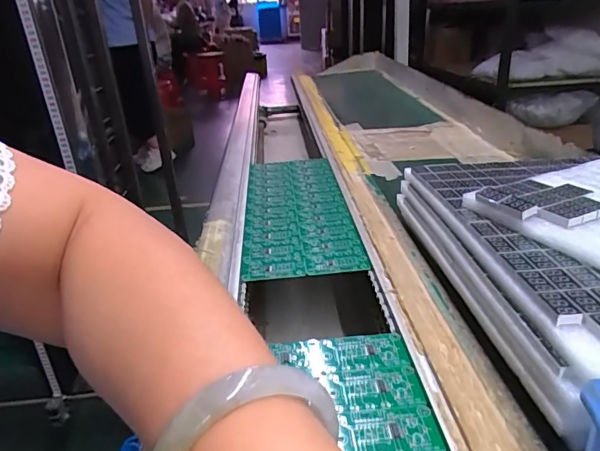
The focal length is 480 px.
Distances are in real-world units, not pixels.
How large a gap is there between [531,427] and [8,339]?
122.7 cm

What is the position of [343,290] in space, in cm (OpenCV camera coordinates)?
(5.2, 7.7, 56.5)

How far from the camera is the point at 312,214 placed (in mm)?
613

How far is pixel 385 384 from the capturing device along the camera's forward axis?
320 mm

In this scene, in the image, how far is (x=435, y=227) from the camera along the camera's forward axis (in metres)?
0.436

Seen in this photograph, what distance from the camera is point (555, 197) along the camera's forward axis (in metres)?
0.364

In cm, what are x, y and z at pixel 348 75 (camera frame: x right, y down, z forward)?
(22.2, -69.2, 219.1)

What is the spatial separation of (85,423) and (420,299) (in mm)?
1135

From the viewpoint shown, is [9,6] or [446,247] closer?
[446,247]

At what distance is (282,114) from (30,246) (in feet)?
6.106

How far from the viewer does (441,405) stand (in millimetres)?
294

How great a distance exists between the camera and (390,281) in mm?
429

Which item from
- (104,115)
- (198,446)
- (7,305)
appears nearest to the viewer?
(198,446)

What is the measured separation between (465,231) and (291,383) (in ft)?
0.826

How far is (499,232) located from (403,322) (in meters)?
0.100

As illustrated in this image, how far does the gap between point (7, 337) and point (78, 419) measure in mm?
275

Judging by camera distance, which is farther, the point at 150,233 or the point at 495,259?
the point at 495,259

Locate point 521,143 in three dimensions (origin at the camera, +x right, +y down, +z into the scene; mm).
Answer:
(345, -128, 744)

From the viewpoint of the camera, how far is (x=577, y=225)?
0.327 metres

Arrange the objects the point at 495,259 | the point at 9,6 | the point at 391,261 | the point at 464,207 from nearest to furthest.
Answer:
the point at 495,259
the point at 464,207
the point at 391,261
the point at 9,6

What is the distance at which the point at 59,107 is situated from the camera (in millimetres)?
874

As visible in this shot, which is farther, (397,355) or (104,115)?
(104,115)

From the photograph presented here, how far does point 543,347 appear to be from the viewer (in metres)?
0.261
